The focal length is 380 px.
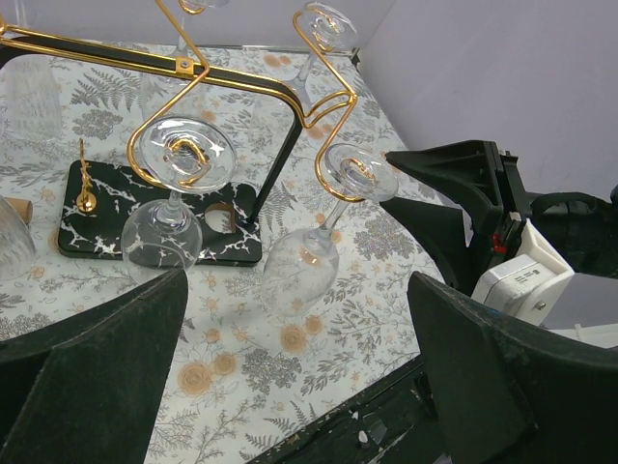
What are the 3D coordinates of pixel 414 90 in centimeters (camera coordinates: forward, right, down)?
(91.0, 27.3, -35.0)

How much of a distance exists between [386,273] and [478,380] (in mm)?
605

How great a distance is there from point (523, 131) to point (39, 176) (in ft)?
2.705

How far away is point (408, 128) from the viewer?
941 mm

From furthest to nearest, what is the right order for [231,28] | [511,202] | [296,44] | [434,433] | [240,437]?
[296,44] → [231,28] → [434,433] → [240,437] → [511,202]

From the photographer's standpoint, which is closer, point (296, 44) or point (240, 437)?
point (240, 437)

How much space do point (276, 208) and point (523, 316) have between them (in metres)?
0.471

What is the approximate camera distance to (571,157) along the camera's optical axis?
26.69 inches

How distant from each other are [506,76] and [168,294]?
0.821 meters

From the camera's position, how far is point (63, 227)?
46.1 centimetres

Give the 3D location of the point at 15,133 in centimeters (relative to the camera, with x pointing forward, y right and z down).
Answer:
(51.0, -38.9, -13.8)

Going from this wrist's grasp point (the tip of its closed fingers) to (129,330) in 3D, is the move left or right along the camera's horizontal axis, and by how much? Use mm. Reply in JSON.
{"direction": "left", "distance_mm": 45}

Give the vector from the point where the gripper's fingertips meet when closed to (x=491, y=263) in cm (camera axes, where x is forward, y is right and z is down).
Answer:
(11.0, 13.2, 0.1)

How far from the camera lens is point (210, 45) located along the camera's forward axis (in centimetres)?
77.7

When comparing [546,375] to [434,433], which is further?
[434,433]

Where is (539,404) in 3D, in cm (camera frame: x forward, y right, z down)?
(6.9, 4.4, 3.1)

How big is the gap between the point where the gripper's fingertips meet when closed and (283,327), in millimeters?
416

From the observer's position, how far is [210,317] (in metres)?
0.509

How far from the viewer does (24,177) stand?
0.487m

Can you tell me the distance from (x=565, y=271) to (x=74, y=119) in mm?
627

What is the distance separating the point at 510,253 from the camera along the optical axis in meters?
0.249

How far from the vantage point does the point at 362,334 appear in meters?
0.601

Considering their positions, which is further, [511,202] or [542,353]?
[511,202]

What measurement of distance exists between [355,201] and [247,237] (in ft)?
0.944

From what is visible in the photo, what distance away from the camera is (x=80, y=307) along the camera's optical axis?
0.446 m

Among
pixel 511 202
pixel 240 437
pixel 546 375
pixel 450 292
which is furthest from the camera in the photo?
pixel 240 437

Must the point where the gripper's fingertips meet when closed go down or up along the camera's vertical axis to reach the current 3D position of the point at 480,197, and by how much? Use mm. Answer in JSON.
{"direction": "up", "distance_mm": 44}
